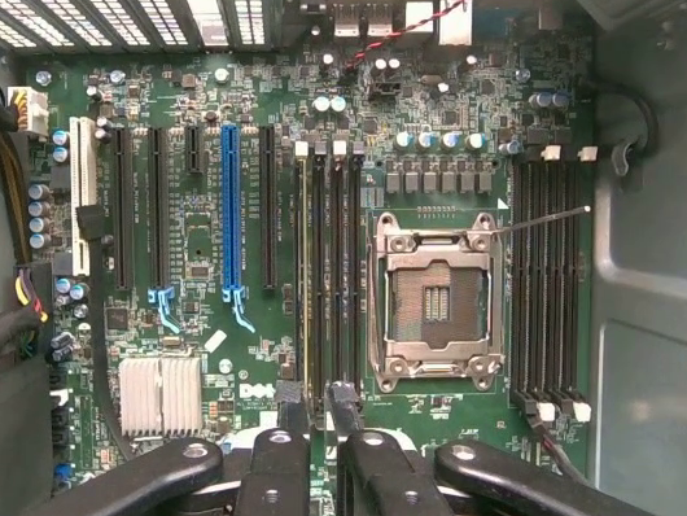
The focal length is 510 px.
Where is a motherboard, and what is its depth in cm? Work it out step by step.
Position in the image: (313, 208)
Edge pixels: (55, 310), (590, 254)
Span in pixels = sqrt((590 - 55)^2 + (310 - 254)^2) = 538 px
Actual span: about 31.0 cm
Distance = focal length * actual span / span in pixels = 510 * 31.0 / 538 = 29.4 cm
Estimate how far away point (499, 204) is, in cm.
29.1
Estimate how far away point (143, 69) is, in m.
0.29
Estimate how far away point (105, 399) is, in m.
0.29
